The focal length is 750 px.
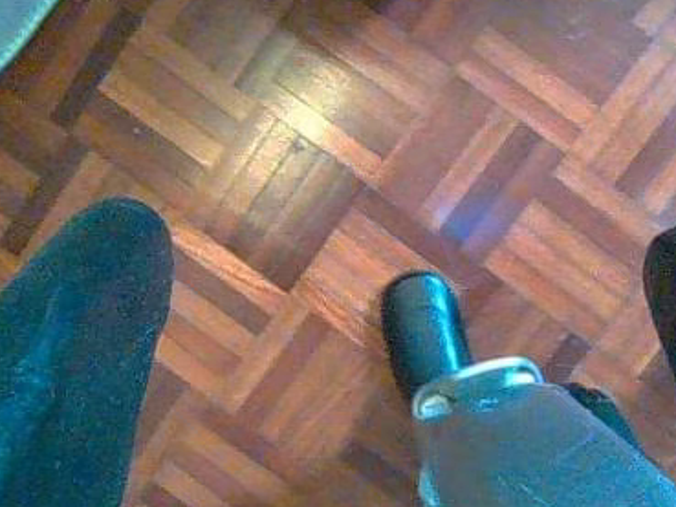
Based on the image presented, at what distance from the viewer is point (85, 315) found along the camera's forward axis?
0.072m

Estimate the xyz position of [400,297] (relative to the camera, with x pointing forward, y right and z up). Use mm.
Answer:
(617, 51, -36)

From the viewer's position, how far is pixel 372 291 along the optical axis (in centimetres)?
64.9

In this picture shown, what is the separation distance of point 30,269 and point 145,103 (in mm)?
592

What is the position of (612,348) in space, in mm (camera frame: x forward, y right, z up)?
(643, 239, -83)

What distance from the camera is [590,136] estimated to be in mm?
626

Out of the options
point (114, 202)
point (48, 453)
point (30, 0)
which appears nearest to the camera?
point (48, 453)

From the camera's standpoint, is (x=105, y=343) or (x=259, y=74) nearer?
(x=105, y=343)

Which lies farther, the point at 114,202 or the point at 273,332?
the point at 273,332

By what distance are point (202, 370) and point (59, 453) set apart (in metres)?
0.608

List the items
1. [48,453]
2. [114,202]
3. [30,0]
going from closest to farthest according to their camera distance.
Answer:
[48,453], [114,202], [30,0]

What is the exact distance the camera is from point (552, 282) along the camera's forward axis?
64.2 centimetres

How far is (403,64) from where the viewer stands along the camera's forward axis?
24.76 inches

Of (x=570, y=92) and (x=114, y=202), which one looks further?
(x=570, y=92)

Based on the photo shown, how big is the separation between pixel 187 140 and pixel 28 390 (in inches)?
23.73

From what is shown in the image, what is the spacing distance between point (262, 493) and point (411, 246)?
0.837 ft

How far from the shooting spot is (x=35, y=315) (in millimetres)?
69

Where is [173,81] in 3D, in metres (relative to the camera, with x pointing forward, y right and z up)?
(0.641, -0.145, 0.151)

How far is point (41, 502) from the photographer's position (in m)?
0.063

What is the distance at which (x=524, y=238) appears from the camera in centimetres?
64.0

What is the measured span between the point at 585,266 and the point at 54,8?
0.513 meters

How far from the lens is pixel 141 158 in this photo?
2.130 feet

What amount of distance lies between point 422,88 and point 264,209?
0.566 ft
